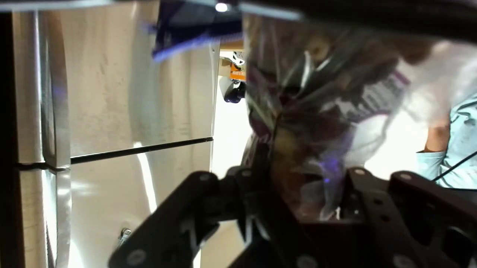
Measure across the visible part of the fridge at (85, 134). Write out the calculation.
True size ≈ 74.8 cm
Edge pixels: (10, 134), (211, 136)
Size in pixels = √((211 − 10)² + (136 − 134)²) = 201 px
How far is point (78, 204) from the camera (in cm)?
87.2
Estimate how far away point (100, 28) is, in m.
0.791
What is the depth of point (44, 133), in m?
0.733
